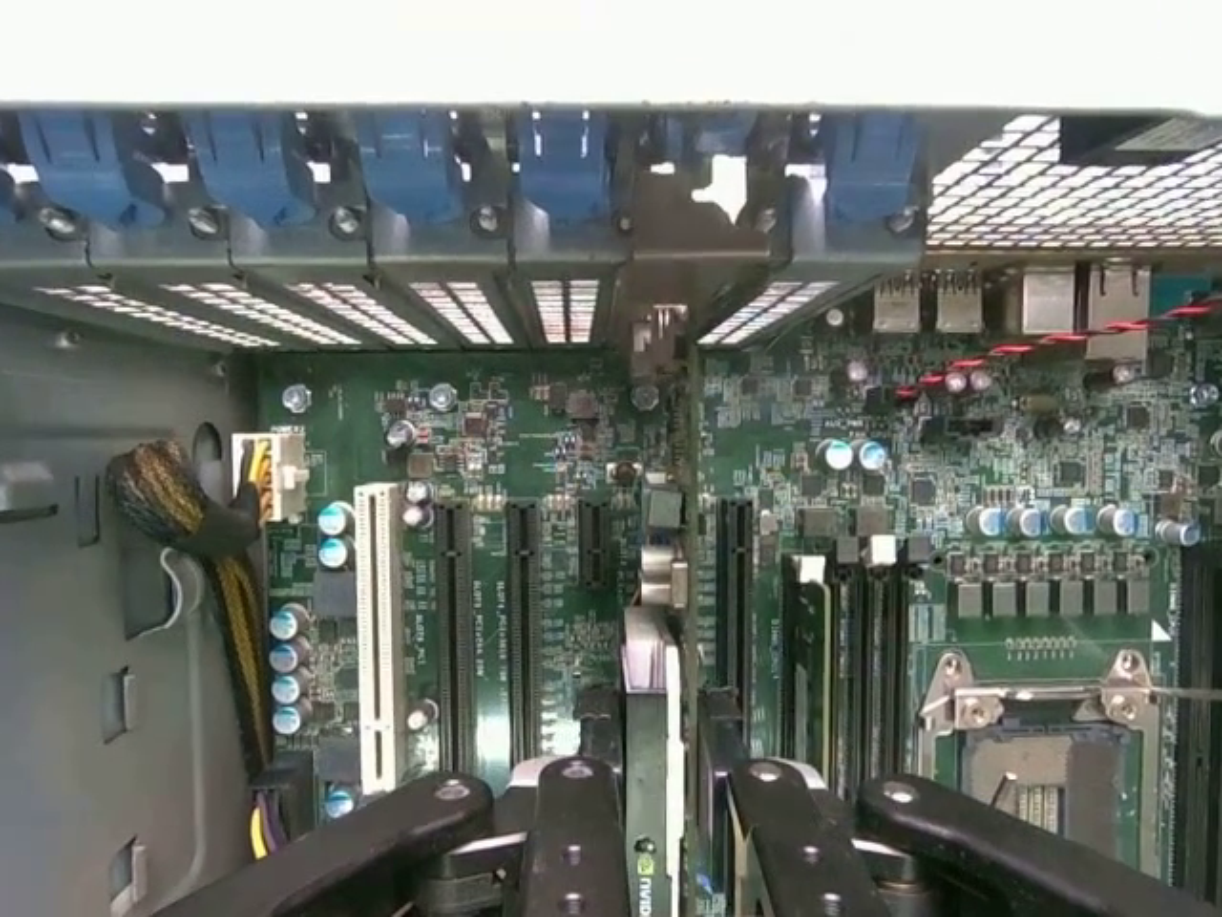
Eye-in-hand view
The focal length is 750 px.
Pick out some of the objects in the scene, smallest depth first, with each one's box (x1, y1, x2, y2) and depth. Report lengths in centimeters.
blue plastic latch: [19, 111, 164, 227], 9.3 cm
blue plastic latch: [355, 111, 462, 224], 9.4 cm
blue plastic latch: [185, 111, 317, 227], 9.4 cm
blue plastic latch: [517, 111, 611, 222], 9.6 cm
blue plastic latch: [819, 113, 920, 224], 9.7 cm
white expansion slot: [353, 483, 407, 795], 20.5 cm
silver cylindrical capacitor: [317, 501, 355, 537], 20.9 cm
silver cylindrical capacitor: [271, 669, 313, 705], 20.9 cm
silver cylindrical capacitor: [269, 636, 311, 674], 20.9 cm
silver cylindrical capacitor: [269, 602, 309, 640], 20.9 cm
silver cylindrical capacitor: [273, 699, 311, 736], 21.0 cm
black expansion slot: [435, 502, 475, 772], 21.0 cm
silver cylindrical capacitor: [815, 439, 853, 472], 21.3 cm
black expansion slot: [716, 499, 754, 711], 21.3 cm
black expansion slot: [506, 501, 542, 764], 21.5 cm
silver cylindrical capacitor: [964, 506, 1006, 539], 21.6 cm
silver cylindrical capacitor: [1006, 506, 1043, 539], 21.6 cm
silver cylindrical capacitor: [1048, 506, 1094, 537], 21.7 cm
silver cylindrical capacitor: [1096, 504, 1138, 539], 21.8 cm
silver cylindrical capacitor: [1155, 520, 1201, 548], 22.3 cm

